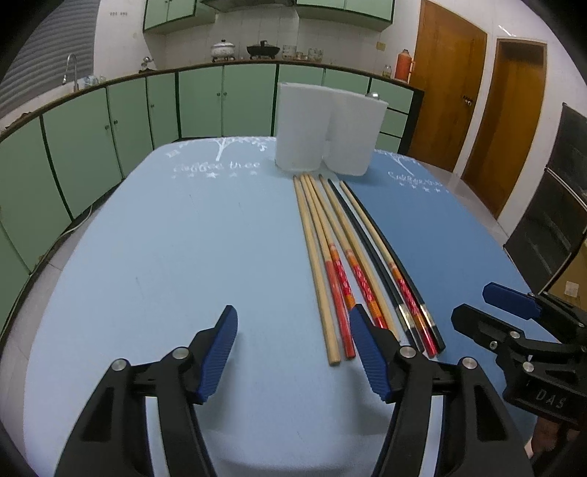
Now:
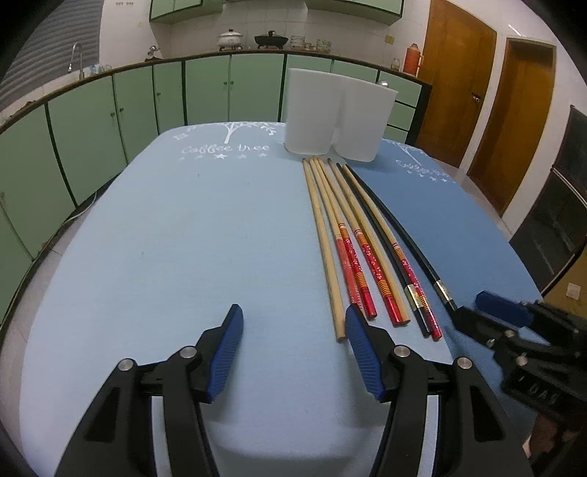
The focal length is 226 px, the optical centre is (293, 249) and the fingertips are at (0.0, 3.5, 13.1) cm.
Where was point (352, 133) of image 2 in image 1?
[343, 148]
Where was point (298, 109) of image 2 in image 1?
[289, 126]
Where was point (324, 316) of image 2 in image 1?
[316, 337]
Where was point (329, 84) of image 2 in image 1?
[320, 100]
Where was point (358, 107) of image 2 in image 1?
[348, 121]
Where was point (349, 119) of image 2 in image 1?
[340, 133]
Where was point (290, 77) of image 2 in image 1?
[280, 93]
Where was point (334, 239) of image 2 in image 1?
[324, 262]
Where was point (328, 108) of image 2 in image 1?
[318, 124]
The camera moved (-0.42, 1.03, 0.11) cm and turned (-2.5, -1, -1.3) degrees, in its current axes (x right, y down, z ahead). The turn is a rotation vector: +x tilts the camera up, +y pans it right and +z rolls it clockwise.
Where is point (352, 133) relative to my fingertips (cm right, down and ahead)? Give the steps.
Match in image 1: (343, 148)
Lens distortion: too large to triangulate
Estimated depth ≈ 28.2 cm
Right of the camera ≈ 8.3 cm
Down from the camera ≈ -16.4 cm
Offset = (right, down, depth) - fingertips = (8.3, -16.4, 28.2) - (0.0, 3.5, 13.1) = (8.3, -19.9, 15.1) cm
Is that point where the fingertips would close? no
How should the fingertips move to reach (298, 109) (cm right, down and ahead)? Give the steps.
Match in image 1: (289, 126)
Lens distortion: too large to triangulate
Estimated depth ≈ 25.0 cm
Right of the camera ≈ 0.7 cm
Down from the camera ≈ -18.0 cm
Offset = (right, down, depth) - fingertips = (0.7, -18.0, 25.0) - (0.0, 3.5, 13.1) = (0.7, -21.5, 11.9) cm
Is that point where the fingertips would close? no
